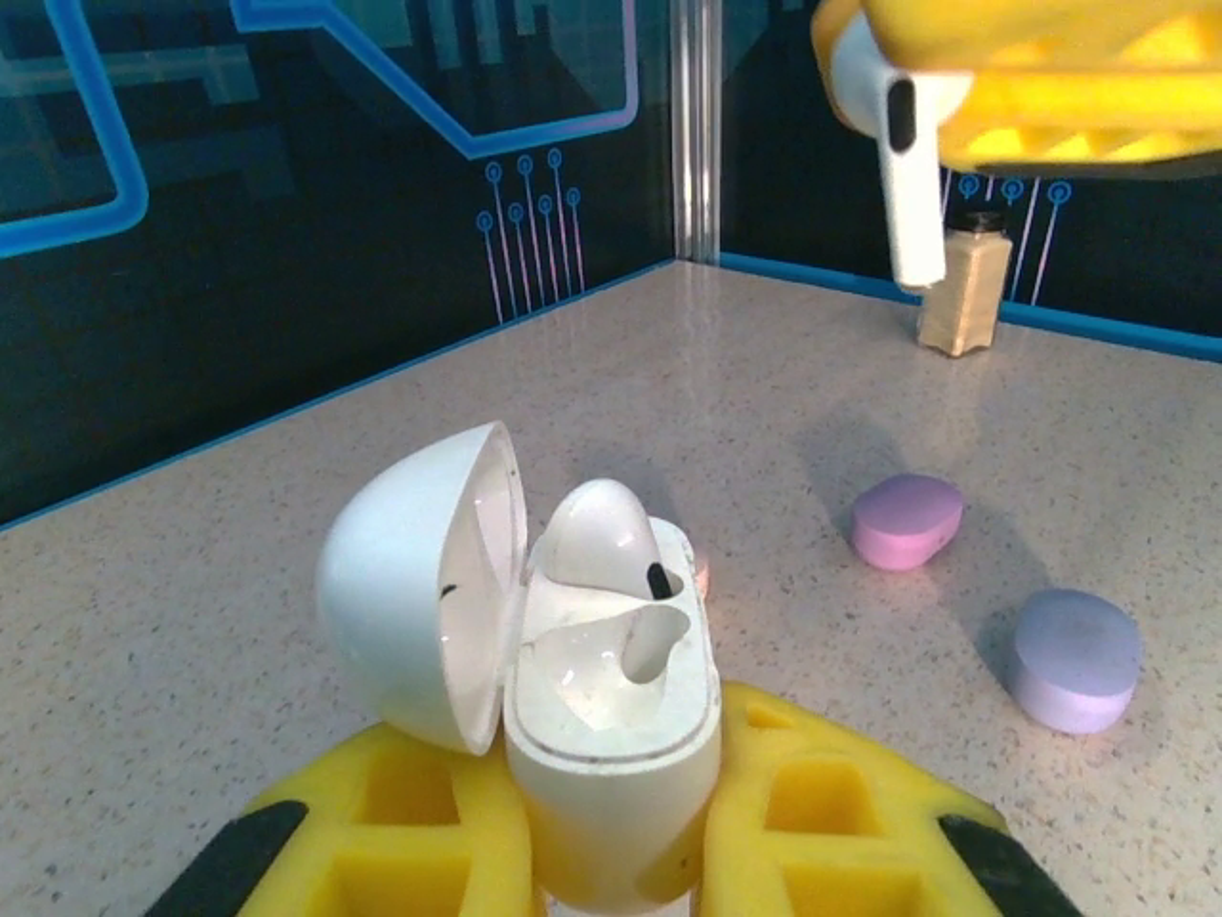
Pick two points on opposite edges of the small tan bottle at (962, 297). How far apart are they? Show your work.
Physical size ≈ 10.3 cm
Edge pixels: (951, 354), (981, 210)
Size in the image = √((981 − 951)² + (354 − 210)²) = 147 px
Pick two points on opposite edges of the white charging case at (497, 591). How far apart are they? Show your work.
Physical size ≈ 4.3 cm
Edge pixels: (382, 474), (704, 803)
Size in the image = √((704 − 382)² + (803 − 474)²) = 460 px
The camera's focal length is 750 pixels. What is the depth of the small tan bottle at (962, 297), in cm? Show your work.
Distance = focal length × physical size / size in the image = 750 × 10.3 / 147 = 52.6 cm
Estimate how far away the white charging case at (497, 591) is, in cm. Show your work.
Distance = focal length × physical size / size in the image = 750 × 4.3 / 460 = 7.0 cm
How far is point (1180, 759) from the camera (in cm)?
25.6
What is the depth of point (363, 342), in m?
0.616
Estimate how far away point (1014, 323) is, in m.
0.646
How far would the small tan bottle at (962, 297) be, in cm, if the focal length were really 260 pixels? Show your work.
Distance = focal length × physical size / size in the image = 260 × 10.3 / 147 = 18.2 cm
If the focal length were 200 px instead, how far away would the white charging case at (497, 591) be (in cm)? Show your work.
Distance = focal length × physical size / size in the image = 200 × 4.3 / 460 = 1.9 cm
